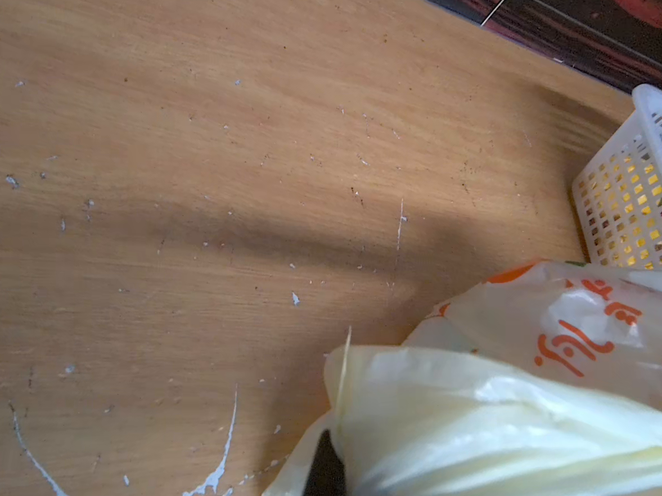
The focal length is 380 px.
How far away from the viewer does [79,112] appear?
0.236 metres

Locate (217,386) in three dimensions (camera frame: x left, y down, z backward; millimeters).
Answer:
(61, 71, -211)

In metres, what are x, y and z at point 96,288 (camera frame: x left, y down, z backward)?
(0.124, 0.020, -0.206)

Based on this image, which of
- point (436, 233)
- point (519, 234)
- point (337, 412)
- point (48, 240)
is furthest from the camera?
point (519, 234)

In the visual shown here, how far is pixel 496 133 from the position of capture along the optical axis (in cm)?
39.9

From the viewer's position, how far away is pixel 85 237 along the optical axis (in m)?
0.212

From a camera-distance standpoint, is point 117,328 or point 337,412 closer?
point 337,412

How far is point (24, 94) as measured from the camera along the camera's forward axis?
0.228 meters

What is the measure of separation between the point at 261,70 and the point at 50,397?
246 millimetres

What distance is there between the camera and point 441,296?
292 millimetres

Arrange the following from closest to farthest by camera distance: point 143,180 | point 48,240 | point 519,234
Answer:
point 48,240 < point 143,180 < point 519,234

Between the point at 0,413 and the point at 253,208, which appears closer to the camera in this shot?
the point at 0,413

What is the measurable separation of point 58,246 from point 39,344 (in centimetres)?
4.8

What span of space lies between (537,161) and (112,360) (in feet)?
1.400

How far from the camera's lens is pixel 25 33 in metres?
0.241

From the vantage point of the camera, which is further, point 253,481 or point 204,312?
point 204,312

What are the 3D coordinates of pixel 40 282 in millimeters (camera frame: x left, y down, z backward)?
(146, 16, -197)

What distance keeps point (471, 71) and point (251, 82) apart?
0.267 metres

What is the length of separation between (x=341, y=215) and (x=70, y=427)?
0.193 meters

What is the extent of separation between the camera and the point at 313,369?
23.3 cm

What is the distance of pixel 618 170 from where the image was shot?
13.48 inches

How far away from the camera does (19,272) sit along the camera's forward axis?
0.196m

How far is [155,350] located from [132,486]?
0.058 metres
